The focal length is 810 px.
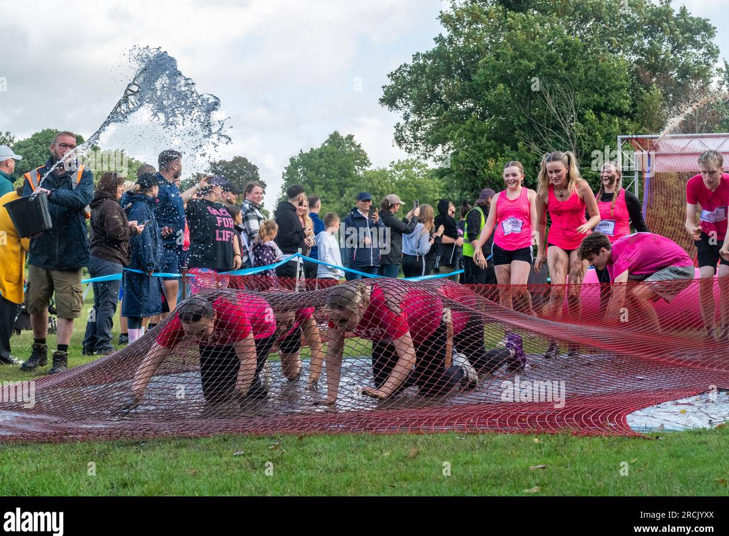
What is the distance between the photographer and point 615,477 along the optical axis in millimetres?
3561

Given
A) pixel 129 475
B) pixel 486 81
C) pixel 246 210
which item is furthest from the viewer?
pixel 486 81

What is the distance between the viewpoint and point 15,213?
7.40 meters

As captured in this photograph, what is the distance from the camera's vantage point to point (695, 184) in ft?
27.0

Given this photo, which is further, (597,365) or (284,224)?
(284,224)

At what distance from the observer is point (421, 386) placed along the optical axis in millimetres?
5208

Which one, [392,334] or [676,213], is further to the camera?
[676,213]

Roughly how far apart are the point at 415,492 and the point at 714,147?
55.9 feet

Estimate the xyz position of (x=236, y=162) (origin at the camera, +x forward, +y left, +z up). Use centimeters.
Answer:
(6235, 989, 814)

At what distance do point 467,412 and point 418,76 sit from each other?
3574cm

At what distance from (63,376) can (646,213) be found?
1374cm

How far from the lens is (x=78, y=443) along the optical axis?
4569 mm

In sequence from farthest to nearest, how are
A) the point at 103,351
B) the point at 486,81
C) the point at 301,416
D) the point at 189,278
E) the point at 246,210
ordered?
the point at 486,81
the point at 246,210
the point at 103,351
the point at 189,278
the point at 301,416

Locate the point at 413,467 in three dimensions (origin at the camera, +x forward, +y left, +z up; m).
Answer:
(3.85, -0.24, -0.95)

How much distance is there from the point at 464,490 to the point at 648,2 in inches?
1756

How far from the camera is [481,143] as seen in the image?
113ft

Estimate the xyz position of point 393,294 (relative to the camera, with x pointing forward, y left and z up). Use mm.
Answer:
(5096, -185, -170)

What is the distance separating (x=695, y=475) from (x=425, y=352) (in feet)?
6.48

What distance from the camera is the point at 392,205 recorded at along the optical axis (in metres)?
13.1

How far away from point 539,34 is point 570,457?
3268cm

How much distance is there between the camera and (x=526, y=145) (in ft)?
112

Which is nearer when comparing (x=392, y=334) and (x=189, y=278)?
(x=392, y=334)

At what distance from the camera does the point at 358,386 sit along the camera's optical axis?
513cm
